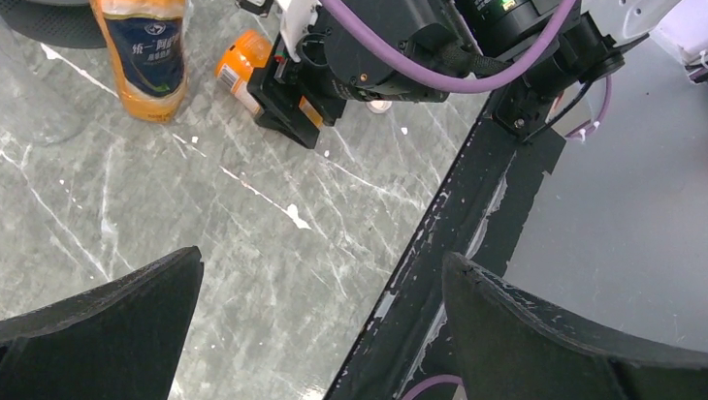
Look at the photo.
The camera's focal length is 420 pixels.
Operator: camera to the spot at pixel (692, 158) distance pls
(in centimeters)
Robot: About 68.3 centimeters.
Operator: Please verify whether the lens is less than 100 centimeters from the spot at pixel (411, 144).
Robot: Yes.
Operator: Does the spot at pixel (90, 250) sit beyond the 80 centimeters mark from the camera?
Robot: No.
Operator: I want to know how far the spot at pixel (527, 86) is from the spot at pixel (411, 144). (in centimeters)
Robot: About 19.9 centimeters.
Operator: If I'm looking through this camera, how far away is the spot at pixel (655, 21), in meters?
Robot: About 0.455 meters.
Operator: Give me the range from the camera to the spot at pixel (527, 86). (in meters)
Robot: About 0.583 meters.
